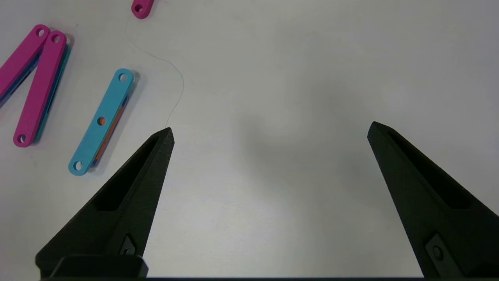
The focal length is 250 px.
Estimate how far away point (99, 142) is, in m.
0.255
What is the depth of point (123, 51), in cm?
27.8
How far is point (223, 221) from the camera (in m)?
0.249
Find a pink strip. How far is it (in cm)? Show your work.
Pixel: (32, 114)
Edge pixels: (21, 146), (59, 31)
Apparent span = √((59 - 21)² + (146 - 31)²) = 121 px
Physical span ≈ 12.8 cm
Depth = focal length · physical span / apparent span = 250 · 12.8 / 121 = 26.4 cm
